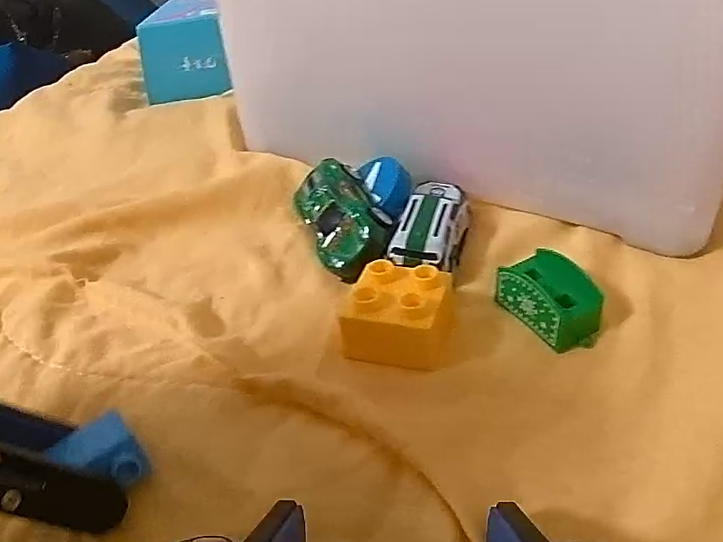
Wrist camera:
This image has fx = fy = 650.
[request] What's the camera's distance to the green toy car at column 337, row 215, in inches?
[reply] 9.9 inches
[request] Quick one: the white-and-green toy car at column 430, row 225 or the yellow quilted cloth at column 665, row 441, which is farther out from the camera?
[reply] the white-and-green toy car
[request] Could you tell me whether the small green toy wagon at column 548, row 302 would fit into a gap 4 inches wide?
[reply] yes
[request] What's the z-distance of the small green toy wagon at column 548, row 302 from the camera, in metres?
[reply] 0.219 metres
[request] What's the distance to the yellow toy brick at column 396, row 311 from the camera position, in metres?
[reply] 0.214 metres
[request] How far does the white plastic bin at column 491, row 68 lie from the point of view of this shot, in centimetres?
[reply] 23.8 centimetres
